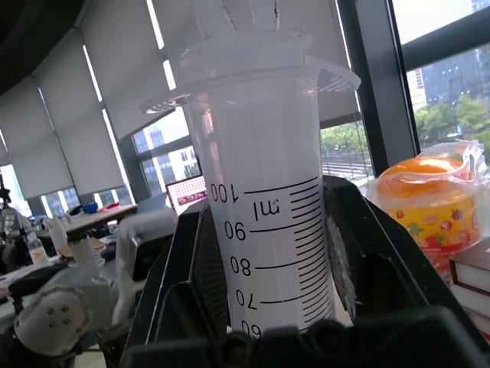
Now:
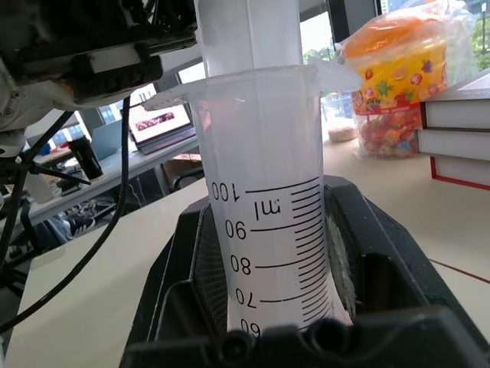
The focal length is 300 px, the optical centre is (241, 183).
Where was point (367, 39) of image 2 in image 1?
[398, 186]
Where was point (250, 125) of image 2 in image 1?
moved
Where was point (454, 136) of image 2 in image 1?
[486, 300]
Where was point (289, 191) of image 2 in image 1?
moved
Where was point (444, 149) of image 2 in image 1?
[477, 308]
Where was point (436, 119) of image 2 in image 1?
[466, 278]
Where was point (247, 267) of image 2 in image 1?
moved
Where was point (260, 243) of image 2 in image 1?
moved
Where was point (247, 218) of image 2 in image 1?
moved
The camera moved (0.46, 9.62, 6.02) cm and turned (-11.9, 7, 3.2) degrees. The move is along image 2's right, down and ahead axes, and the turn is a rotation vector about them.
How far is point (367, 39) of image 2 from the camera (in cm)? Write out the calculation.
In image 1: (398, 186)
Lens distortion: small
With the camera's turn undone = (398, 186) rotated by (11.9, -7, -3.2) degrees = (355, 117)
Shift in y = 117 − 39 = 78 px
Pixels from centre = 117 − 183 = -66 px
Depth = (focal length × move down − pixels from centre × move ahead) / shift = (300 × 9.62 − (-66) × 6.02) / 78 = (2886 − (-397.32)) / 78 = 3283.32 / 78 = 42.1 cm
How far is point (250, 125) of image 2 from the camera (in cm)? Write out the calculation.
In image 1: it moved, so can't triangulate
Depth by eye ≈ 6.9 cm
